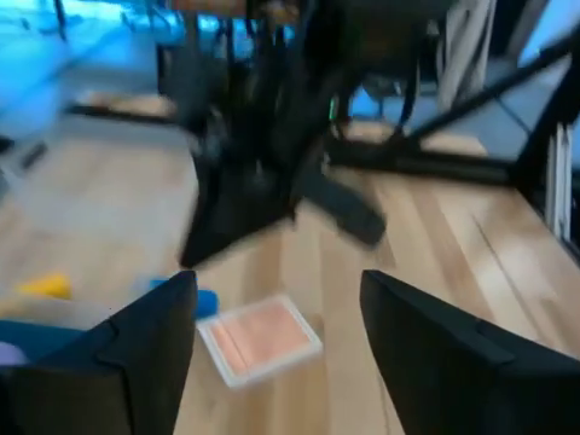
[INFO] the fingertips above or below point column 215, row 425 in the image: above
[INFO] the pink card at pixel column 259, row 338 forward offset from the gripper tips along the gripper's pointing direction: 19.8 centimetres
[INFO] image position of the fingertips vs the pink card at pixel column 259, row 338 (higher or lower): higher
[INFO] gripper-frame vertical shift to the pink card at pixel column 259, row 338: 16.4 centimetres down
